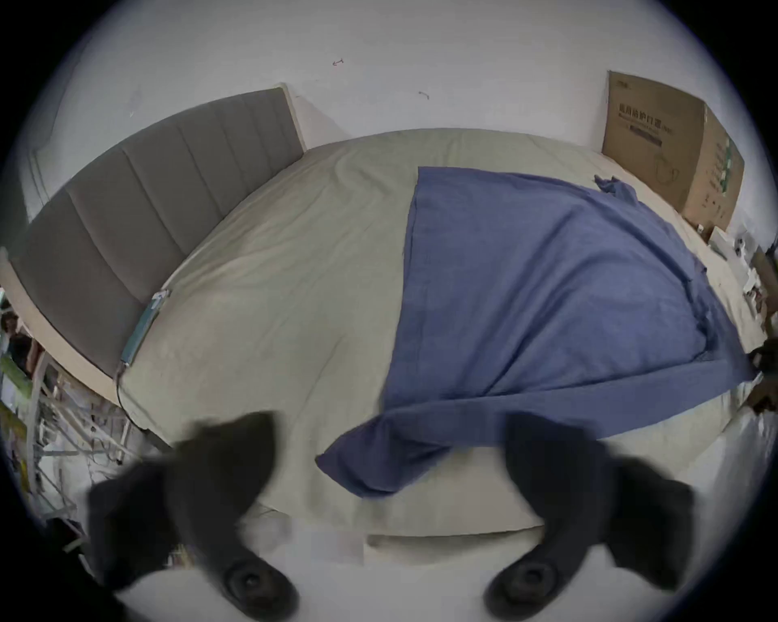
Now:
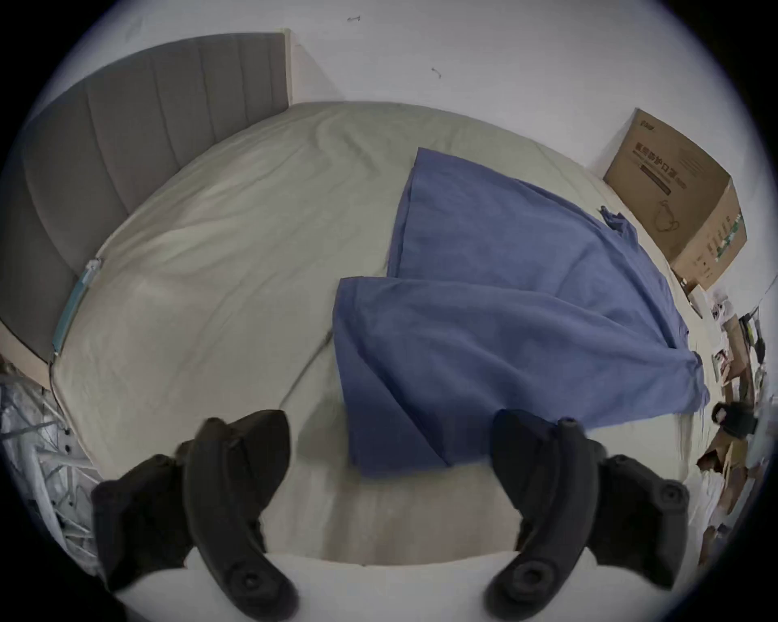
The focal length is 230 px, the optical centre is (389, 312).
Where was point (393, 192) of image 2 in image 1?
[404, 205]
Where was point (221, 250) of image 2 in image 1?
[282, 265]
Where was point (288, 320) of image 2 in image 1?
[339, 296]
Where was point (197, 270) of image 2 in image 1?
[266, 279]
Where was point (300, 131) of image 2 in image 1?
[321, 172]
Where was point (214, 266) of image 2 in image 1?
[278, 275]
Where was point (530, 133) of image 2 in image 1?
[523, 127]
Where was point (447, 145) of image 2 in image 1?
[444, 159]
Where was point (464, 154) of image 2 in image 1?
[460, 163]
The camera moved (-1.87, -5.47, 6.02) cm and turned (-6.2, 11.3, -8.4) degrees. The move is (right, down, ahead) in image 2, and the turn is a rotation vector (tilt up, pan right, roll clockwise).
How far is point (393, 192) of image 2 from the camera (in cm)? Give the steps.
Match in image 1: (404, 205)
Lens distortion: too large to triangulate
Depth by eye ≈ 24.3 cm
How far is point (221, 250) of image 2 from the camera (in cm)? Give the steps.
Match in image 1: (282, 265)
Lens distortion: too large to triangulate
Depth by eye ≈ 17.6 cm
